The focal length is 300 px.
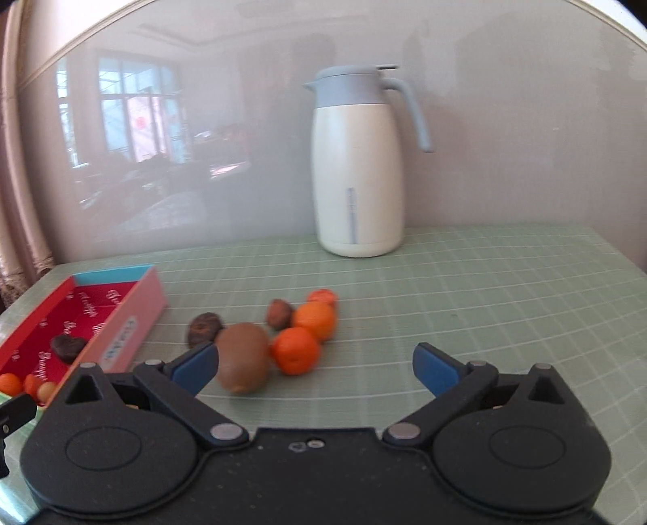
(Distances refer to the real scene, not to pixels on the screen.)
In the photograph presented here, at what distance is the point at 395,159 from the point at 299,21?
300 millimetres

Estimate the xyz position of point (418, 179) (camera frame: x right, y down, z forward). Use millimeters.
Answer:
(175, -164, 484)

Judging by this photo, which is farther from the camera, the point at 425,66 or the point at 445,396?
the point at 425,66

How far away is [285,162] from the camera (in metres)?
0.491

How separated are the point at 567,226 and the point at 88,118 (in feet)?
3.436

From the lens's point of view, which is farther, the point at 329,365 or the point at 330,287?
the point at 330,287

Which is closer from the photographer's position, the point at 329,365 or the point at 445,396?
the point at 445,396

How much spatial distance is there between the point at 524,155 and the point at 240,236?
0.573m

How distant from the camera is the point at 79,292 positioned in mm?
350

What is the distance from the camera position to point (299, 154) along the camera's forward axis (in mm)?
483

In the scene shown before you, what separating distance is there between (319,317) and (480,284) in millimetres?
210

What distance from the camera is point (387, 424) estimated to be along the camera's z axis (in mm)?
192

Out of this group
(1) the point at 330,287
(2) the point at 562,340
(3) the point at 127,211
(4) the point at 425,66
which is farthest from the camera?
(3) the point at 127,211

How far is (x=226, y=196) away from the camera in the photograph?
0.525 m

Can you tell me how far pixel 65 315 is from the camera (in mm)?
316

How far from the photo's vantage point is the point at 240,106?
0.448 meters

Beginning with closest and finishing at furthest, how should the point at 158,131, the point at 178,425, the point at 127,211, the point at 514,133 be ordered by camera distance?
the point at 178,425 < the point at 514,133 < the point at 158,131 < the point at 127,211

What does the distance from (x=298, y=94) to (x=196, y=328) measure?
1.297ft

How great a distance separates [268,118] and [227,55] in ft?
0.478

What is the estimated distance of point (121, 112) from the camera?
449 millimetres

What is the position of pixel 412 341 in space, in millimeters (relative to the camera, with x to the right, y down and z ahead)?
(88, 62, 265)

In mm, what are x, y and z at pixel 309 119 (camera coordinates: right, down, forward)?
(-14, -257, 454)

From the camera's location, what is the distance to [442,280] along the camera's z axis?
0.348 meters
